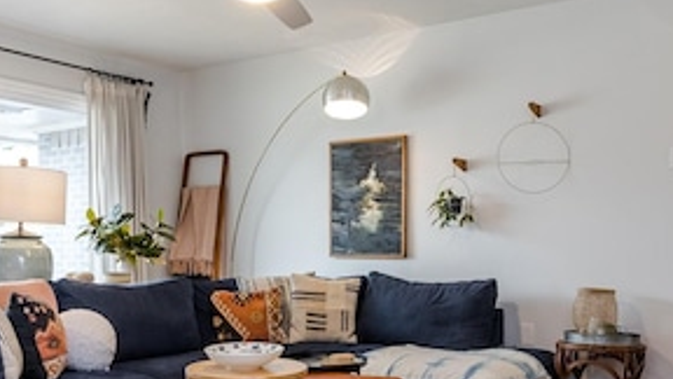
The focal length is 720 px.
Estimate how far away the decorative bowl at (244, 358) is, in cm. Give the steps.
Opposite edges: (205, 353), (282, 353)
Physical size ≈ 26.7 cm
Size in pixels = 282 - 205 = 77 px
Distance = focal length · physical size / size in pixels = 720 · 26.7 / 77 = 249.7 cm
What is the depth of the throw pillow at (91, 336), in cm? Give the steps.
Opposite edges: (87, 309), (87, 372)
Physical size ≈ 29.5 cm
Size in pixels = 372 - 309 = 63 px
Distance = focal length · physical size / size in pixels = 720 · 29.5 / 63 = 337.1 cm
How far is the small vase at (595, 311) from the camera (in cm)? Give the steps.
Opposite edges: (595, 287), (595, 335)
Physical size ≈ 25.6 cm
Size in pixels = 335 - 287 = 48 px
Distance = focal length · physical size / size in pixels = 720 · 25.6 / 48 = 384.0 cm
